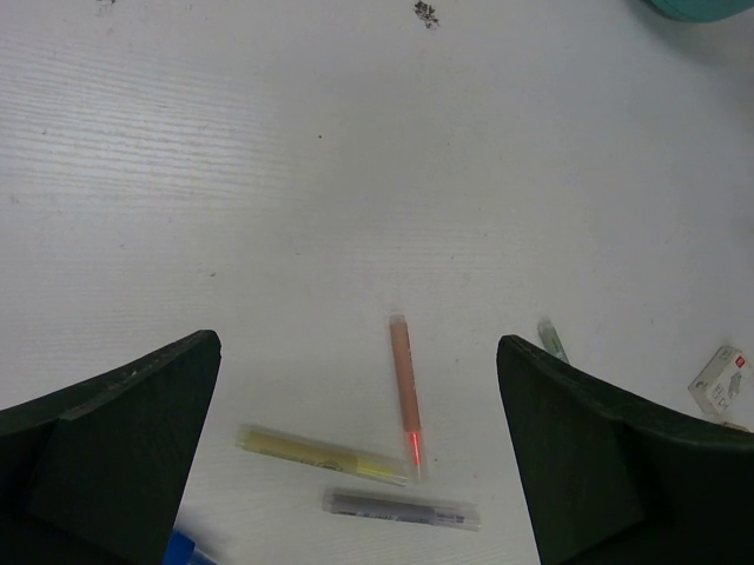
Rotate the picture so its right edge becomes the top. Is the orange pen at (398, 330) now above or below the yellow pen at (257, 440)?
Above.
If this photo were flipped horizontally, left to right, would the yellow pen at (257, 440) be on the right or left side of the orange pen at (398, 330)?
Right.
